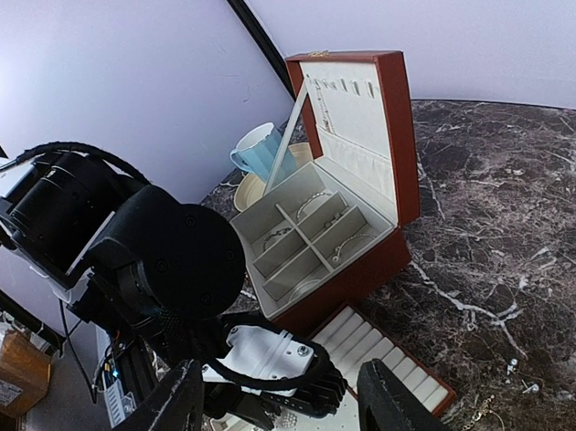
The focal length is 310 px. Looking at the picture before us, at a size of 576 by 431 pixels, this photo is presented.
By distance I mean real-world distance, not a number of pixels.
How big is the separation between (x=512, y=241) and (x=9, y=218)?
0.44m

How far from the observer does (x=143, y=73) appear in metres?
0.67

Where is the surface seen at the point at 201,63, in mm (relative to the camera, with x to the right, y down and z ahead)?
(-228, -407, 749)

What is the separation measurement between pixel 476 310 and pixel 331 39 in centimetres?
65.1

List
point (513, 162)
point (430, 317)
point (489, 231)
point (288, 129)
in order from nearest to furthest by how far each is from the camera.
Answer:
1. point (430, 317)
2. point (489, 231)
3. point (513, 162)
4. point (288, 129)

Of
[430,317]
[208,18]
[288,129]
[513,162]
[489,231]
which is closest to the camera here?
[430,317]

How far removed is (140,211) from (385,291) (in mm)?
283

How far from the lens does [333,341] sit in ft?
0.99

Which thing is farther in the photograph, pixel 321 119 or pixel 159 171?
pixel 159 171

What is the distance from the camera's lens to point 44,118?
0.56m

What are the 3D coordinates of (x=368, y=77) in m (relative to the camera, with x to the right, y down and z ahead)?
(0.077, -0.132, 0.273)

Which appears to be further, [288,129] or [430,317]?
[288,129]

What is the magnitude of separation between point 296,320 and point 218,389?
0.14m

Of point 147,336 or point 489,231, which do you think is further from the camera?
point 489,231

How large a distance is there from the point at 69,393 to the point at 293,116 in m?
0.72

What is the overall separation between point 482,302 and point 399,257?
0.11 meters

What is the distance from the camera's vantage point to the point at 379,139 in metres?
0.31

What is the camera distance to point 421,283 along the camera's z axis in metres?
0.32

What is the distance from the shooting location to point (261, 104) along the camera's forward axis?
2.890 feet

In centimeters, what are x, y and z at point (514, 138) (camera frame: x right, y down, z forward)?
(33.5, -11.4, 37.2)

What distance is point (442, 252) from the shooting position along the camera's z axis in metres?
0.33

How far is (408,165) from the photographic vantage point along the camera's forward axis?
0.28 metres

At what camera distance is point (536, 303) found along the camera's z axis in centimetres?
22.4
